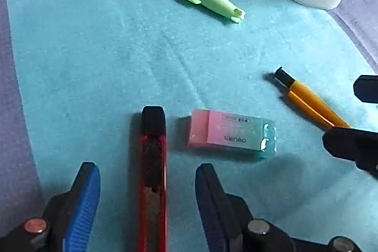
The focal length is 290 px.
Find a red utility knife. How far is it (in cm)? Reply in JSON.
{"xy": [153, 214], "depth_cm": 13.3}
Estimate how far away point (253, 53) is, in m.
0.184
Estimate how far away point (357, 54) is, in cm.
19.0
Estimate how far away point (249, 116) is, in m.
0.150
